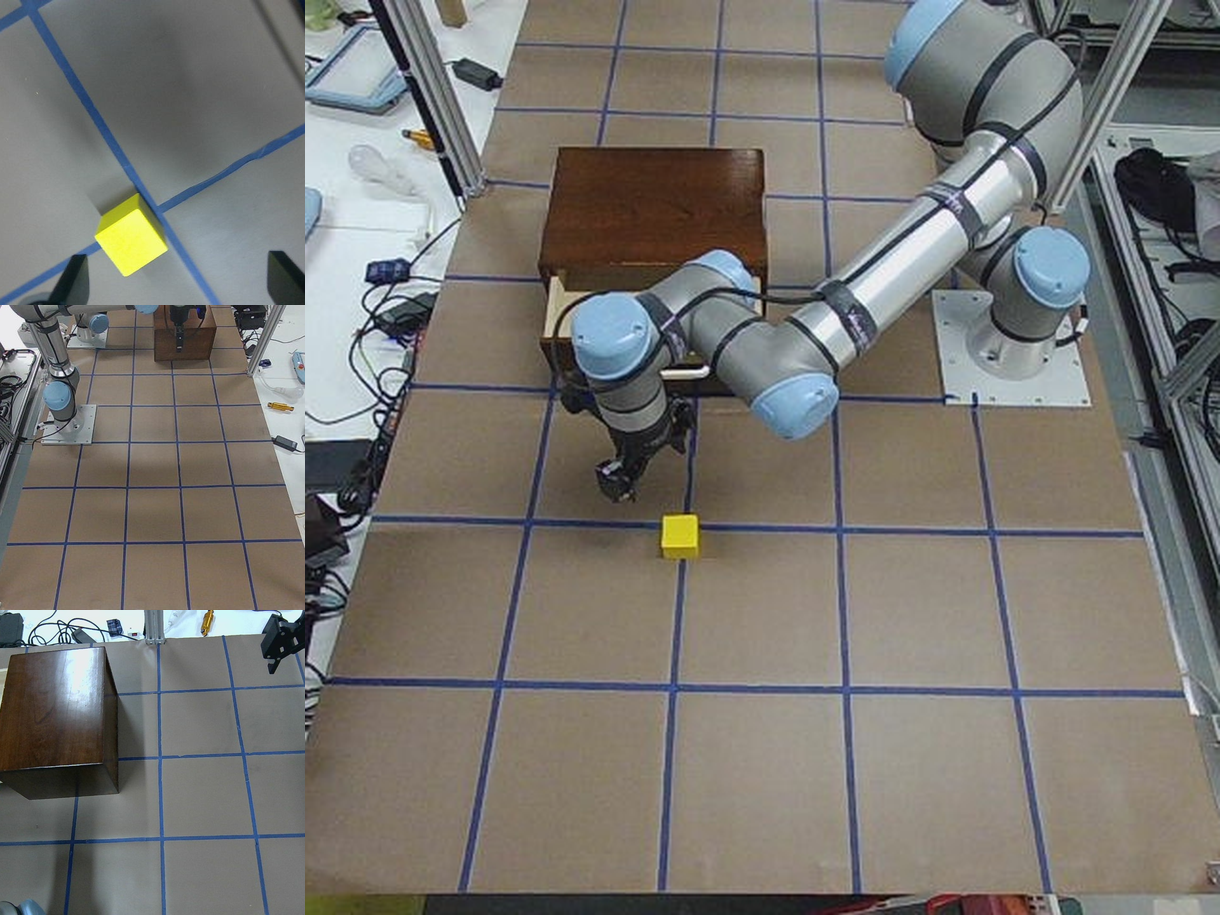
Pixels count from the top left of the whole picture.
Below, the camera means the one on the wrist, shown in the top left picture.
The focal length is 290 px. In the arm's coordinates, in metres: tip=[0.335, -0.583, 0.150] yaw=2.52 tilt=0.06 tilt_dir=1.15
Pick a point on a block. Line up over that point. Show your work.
Block: at (132, 234)
Going straight down, the gripper lands at: (162, 183)
Offset right in the image: about -0.030 m
Offset up in the image: about -0.040 m
Image right, in the arm's axes = (cos(yaw), sin(yaw)) = (cos(2.52), sin(2.52)) = (-0.813, 0.582)
Image up, in the arm's axes = (-sin(yaw), cos(yaw)) = (-0.582, -0.813)
Move = offset right * image right + offset up * image up = -0.030 * (-0.813, 0.582) + (-0.040) * (-0.582, -0.813) = (0.048, 0.015) m
Goal = tip + move = (0.335, -0.583) + (0.048, 0.015) = (0.383, -0.568) m
Distance to move = sqrt(0.048^2 + 0.015^2) = 0.050 m
Lined up already (within 0.02 m)? 0.050 >= 0.02, so no
